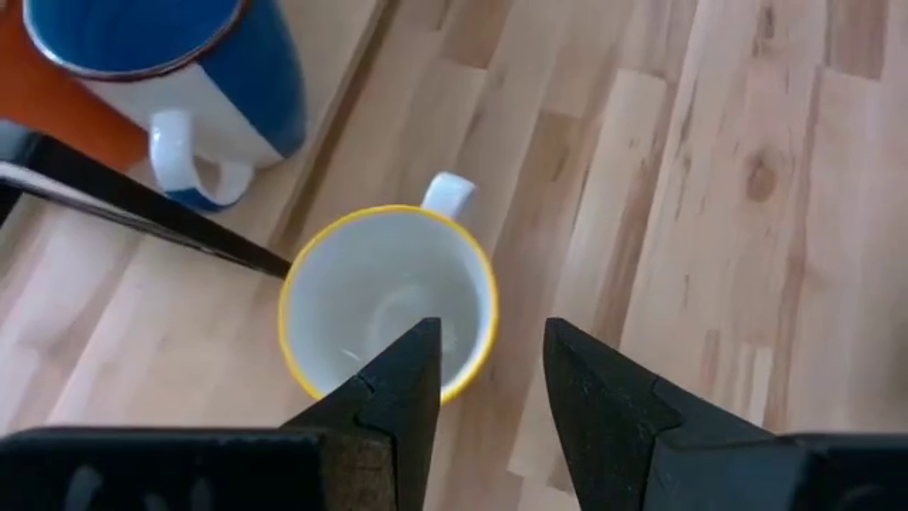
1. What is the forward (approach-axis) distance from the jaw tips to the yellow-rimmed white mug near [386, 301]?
It's 15.9 cm.
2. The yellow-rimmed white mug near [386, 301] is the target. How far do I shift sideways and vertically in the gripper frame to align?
You'd move 5.4 cm left and 6.5 cm down.
